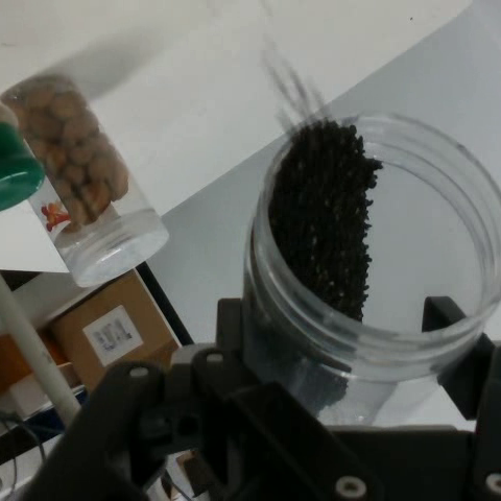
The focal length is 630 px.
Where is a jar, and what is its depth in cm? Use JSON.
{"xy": [104, 229], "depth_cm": 36.8}
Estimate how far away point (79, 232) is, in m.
0.369
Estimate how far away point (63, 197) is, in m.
0.371
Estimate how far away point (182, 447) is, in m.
0.136
